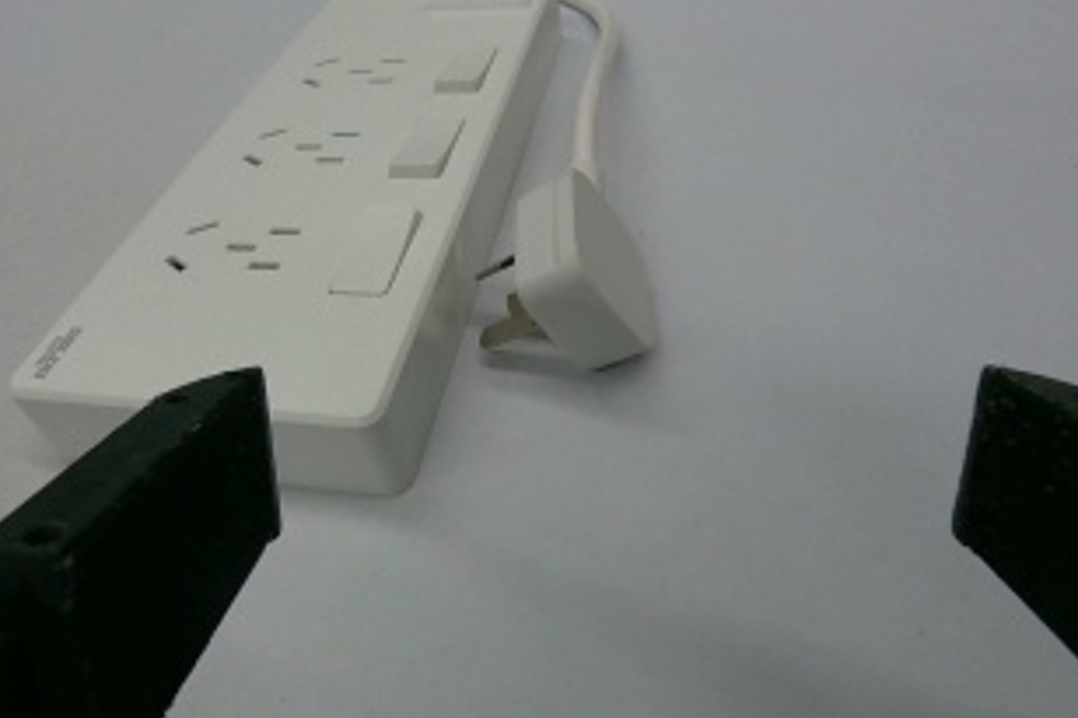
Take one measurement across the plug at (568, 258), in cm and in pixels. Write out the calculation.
Actual span ≈ 4.0 cm
Opposite edges: (568, 173), (568, 355)
Apparent span = 355 − 173 = 182 px
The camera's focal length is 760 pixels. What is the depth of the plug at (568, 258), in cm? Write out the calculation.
Distance from the camera = focal length × actual span ÷ apparent span = 760 × 4.0 ÷ 182 = 16.7 cm
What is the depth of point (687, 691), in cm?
12.6
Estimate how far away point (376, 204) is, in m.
0.189
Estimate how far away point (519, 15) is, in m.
0.256
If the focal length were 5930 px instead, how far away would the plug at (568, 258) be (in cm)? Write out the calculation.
Distance from the camera = focal length × actual span ÷ apparent span = 5930 × 4.0 ÷ 182 = 130.3 cm
